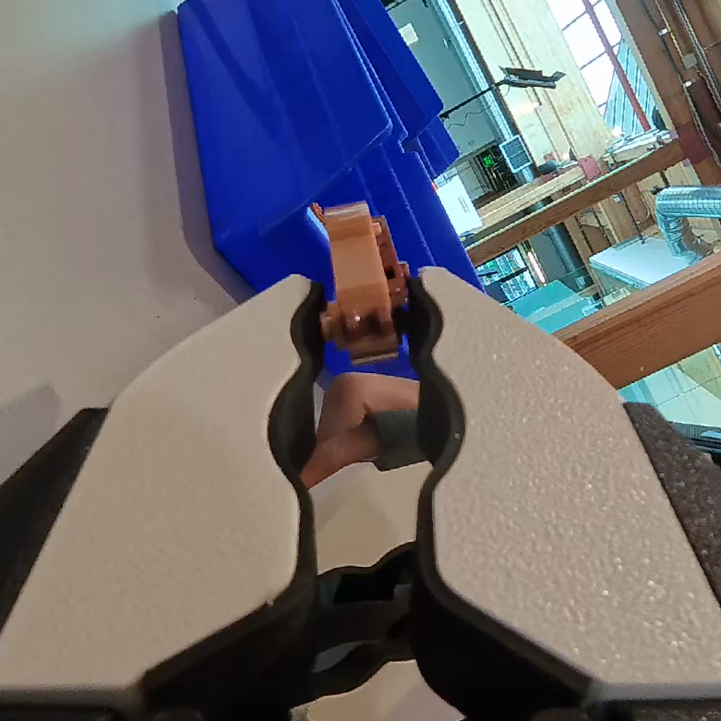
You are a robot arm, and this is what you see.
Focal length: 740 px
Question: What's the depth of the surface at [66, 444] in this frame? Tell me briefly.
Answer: The camera is 8.9 cm from the surface at [66, 444].

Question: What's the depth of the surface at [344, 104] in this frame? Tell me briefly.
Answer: The camera is 35.3 cm from the surface at [344, 104].

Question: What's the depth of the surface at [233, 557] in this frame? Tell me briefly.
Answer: The camera is 7.6 cm from the surface at [233, 557].

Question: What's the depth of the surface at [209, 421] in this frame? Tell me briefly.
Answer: The camera is 9.3 cm from the surface at [209, 421].

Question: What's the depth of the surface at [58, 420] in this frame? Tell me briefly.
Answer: The camera is 18.8 cm from the surface at [58, 420].

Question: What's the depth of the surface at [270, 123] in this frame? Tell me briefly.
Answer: The camera is 38.0 cm from the surface at [270, 123].

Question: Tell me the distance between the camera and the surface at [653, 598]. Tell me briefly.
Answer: Around 7.1 cm.

